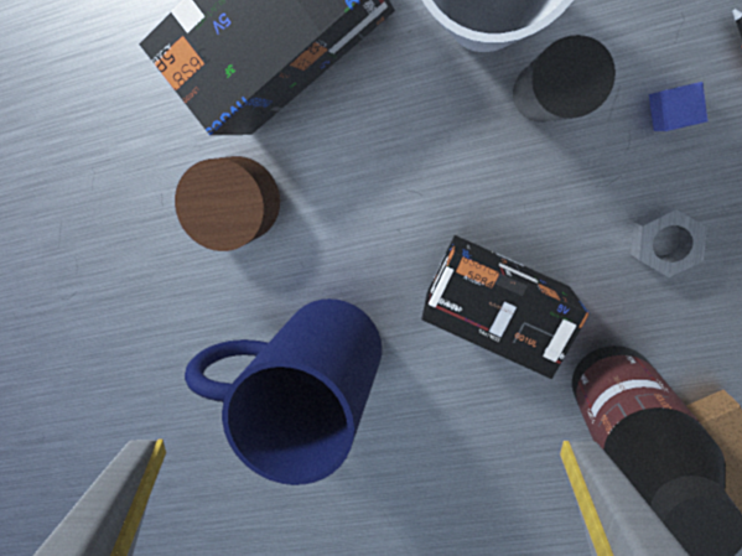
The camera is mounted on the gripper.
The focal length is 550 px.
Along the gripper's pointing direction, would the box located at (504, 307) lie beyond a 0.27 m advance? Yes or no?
no
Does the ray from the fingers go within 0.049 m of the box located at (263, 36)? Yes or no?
no
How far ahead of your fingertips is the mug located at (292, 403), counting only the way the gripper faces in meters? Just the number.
0.167
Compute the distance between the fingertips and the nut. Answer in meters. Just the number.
0.262
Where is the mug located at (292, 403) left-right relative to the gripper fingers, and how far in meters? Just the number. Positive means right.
-0.045
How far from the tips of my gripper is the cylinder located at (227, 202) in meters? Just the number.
0.230
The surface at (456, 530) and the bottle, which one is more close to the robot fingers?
bottle
